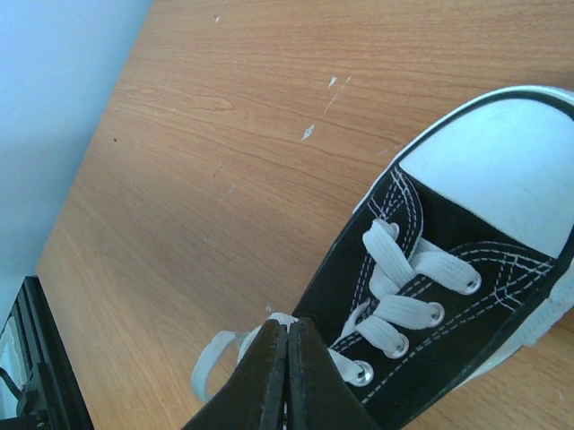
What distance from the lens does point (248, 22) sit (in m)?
0.333

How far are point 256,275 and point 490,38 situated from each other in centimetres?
19.4

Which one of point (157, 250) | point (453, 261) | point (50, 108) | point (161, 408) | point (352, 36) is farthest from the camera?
point (50, 108)

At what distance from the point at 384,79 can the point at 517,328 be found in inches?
6.19

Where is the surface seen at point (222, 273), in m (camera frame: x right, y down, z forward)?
(-0.049, 0.045, 0.266)

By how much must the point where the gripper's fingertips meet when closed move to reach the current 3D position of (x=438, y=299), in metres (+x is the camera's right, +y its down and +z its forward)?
(0.051, -0.004, 0.026)

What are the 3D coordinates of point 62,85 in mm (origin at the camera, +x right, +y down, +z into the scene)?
(-343, -196, 529)

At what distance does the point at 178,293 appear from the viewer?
29.5 centimetres

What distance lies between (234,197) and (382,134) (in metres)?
0.127

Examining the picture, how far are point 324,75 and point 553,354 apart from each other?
0.679ft

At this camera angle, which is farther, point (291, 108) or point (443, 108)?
point (291, 108)

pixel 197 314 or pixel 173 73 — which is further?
pixel 173 73

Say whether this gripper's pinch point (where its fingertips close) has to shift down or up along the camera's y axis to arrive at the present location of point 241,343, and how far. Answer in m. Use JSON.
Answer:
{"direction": "down", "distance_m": 0.052}

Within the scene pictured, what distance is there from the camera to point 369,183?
20.4 centimetres

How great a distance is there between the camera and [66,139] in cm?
55.8

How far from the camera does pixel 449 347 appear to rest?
12.7 centimetres

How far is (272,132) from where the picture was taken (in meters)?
0.271

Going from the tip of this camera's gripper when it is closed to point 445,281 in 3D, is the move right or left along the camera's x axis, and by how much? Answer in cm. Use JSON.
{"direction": "right", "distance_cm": 5.3}

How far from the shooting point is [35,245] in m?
0.585

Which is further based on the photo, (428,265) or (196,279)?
(196,279)

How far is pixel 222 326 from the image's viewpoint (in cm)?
25.1

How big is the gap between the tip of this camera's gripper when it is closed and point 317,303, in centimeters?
8.0

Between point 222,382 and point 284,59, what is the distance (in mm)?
248

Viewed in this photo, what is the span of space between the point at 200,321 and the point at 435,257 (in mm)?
199

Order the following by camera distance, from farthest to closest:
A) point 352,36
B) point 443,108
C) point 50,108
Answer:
point 50,108, point 352,36, point 443,108

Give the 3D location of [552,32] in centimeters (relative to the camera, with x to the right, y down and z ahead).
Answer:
(12.3, -8.4, 16.1)

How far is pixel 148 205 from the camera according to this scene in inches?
14.46
